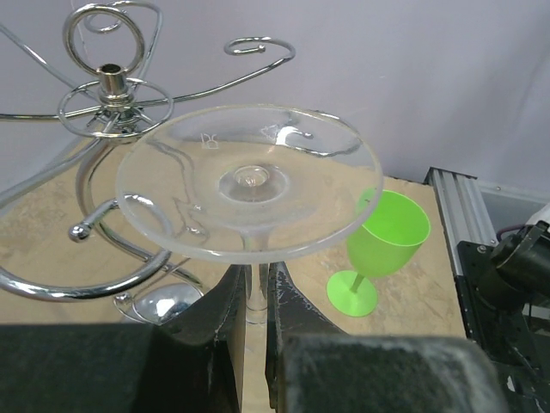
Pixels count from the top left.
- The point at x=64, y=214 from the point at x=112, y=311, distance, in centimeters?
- I get 19.9 centimeters.
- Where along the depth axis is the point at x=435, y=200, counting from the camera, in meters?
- 0.655 meters from the camera.
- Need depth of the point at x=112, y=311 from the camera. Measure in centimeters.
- I'd say 42.4 centimeters.
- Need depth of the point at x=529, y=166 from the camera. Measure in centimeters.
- Around 65.9 centimeters.
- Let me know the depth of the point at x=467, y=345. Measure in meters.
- I'd say 0.034 meters.
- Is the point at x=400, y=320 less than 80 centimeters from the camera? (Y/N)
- Y.
